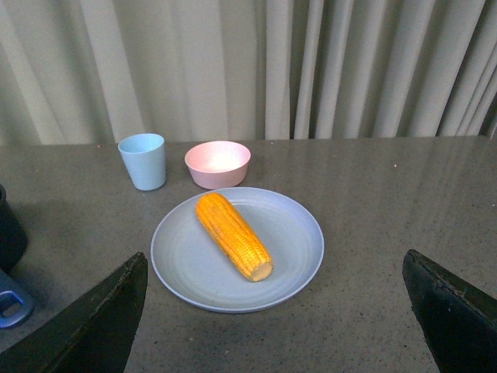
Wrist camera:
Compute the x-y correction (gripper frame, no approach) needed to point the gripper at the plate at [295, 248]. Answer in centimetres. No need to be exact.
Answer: Right: 5 cm, down: 21 cm
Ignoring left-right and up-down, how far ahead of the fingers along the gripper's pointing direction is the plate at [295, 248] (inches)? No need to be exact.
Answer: 10 in
